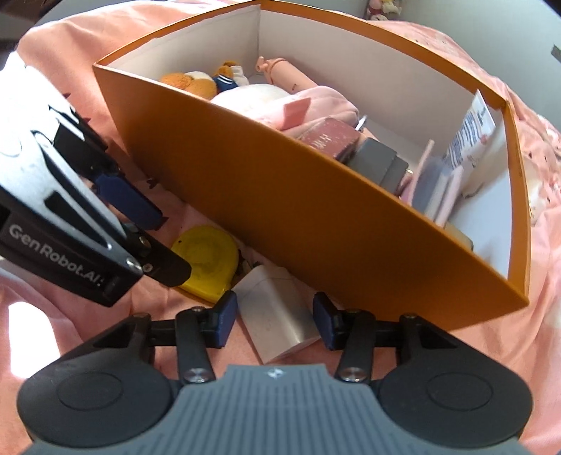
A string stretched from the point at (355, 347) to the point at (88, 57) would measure 319 millimetres.
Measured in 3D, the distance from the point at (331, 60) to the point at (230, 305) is 272 millimetres.
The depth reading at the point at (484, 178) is 164 millimetres.
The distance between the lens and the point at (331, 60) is 250 millimetres.
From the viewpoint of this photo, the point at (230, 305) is 116 millimetres away.
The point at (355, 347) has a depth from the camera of 70 millimetres.
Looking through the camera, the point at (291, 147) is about 90 millimetres away.
